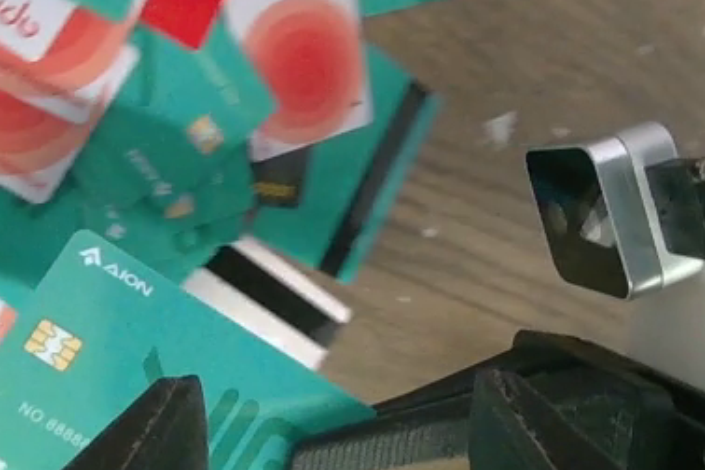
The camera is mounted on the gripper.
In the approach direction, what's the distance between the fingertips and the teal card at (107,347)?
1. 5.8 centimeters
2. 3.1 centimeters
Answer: 1.
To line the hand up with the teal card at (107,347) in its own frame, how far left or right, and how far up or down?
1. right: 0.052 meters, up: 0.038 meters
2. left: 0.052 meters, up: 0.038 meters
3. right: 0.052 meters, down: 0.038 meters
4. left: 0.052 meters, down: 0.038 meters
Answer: 4.
